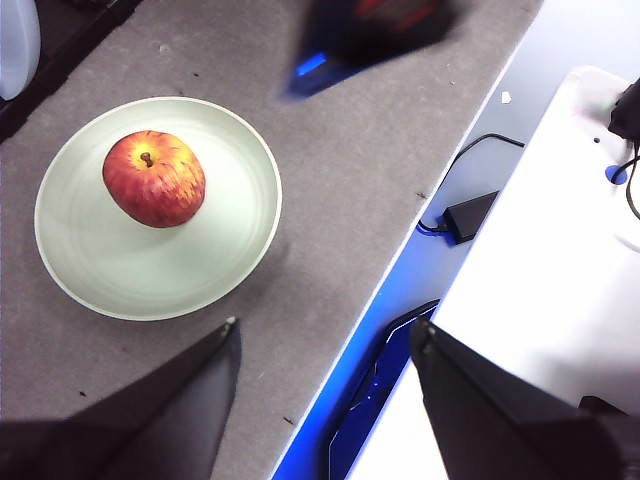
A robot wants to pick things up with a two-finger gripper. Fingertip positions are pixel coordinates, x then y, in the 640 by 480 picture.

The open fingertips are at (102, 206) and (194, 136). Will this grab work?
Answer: Yes

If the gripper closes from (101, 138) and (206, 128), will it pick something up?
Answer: No

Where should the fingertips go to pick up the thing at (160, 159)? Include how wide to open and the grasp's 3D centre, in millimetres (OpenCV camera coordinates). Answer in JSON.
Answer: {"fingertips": [[149, 229], [160, 126]], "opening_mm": 89, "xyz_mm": [-134, -51, 355]}

